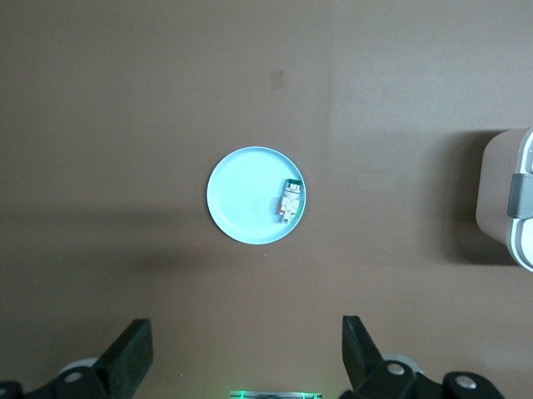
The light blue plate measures 18.7cm across.
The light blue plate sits 61.2cm from the camera.
